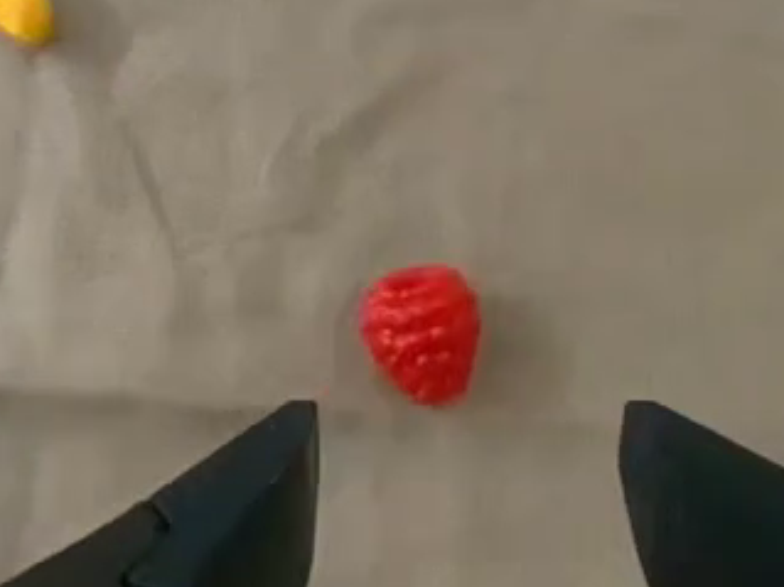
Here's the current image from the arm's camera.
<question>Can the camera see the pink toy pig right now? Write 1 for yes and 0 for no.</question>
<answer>0</answer>
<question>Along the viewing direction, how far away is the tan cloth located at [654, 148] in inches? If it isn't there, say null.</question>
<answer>6.8 inches</answer>
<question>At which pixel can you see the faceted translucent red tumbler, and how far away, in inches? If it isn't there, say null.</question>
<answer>null</answer>
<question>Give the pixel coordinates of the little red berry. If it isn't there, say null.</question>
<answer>[426, 335]</answer>
